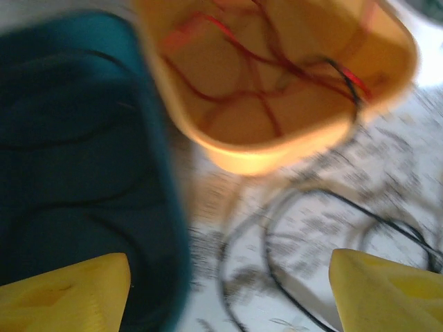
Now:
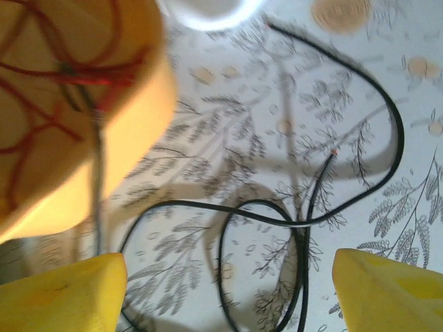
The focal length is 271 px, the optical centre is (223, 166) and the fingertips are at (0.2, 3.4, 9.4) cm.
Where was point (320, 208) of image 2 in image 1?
out of view
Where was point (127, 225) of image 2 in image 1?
[285, 193]
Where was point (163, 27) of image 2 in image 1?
[415, 71]
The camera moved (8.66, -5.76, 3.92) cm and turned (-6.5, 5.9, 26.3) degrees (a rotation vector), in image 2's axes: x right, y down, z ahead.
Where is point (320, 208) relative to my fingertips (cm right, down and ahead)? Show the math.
Same point in image 1: out of view, so can't triangulate
Depth by eye ≈ 15.7 cm
Right of the camera = (x - centre x) × depth / focal length = (320 - 223) × 15.7 / 271 = 5.6 cm
Down from the camera = (y - centre y) × depth / focal length = (208 - 166) × 15.7 / 271 = 2.4 cm
From the fingertips = (right, down, depth) - fingertips = (5.6, 2.4, 15.7) - (0.2, 3.4, 9.4) = (5.4, -1.0, 6.3) cm
Between the fingers? no
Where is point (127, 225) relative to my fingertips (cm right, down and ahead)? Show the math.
Same point in image 1: (285, 193)
Lens distortion: small
Corrected for the turn = (285, 193) rotated by (6.5, -5.9, -26.3) degrees = (256, 140)
Shift in x = 256 - 127 = 129 px
Pixels from centre = 256 - 223 = 33 px
Depth = (focal length × move right - pixels from centre × move ahead) / shift = (271 × 8.66 - 33 × 3.92) / 129 = (2346.86 - 129.36) / 129 = 2217.5 / 129 = 17.2 cm
Right of the camera = (x - centre x) × depth / focal length = (127 - 223) × 17.2 / 271 = -6.1 cm
Down from the camera = (y - centre y) × depth / focal length = (225 - 166) × 17.2 / 271 = 3.7 cm
From the fingertips = (right, down, depth) - fingertips = (-6.1, 3.7, 17.2) - (0.2, 3.4, 9.4) = (-6.3, 0.3, 7.8) cm
Between the fingers? no
